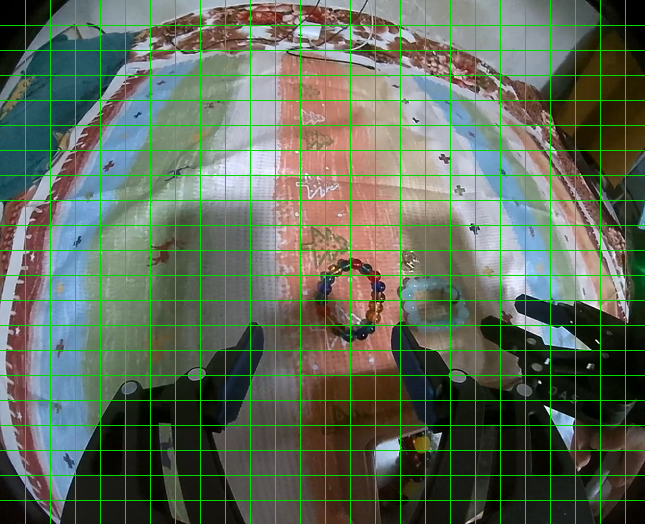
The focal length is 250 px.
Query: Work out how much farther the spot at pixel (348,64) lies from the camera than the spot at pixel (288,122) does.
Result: 12.2 cm
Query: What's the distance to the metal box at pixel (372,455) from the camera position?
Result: 9.6 cm
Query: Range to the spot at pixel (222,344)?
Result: 16.1 cm
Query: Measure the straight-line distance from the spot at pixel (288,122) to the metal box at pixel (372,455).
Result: 33.8 cm
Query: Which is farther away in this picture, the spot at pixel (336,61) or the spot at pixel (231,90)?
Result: the spot at pixel (336,61)
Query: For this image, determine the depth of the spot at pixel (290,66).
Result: 34.3 cm
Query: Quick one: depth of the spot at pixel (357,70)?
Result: 39.0 cm
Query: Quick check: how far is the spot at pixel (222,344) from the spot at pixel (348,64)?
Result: 55.5 cm
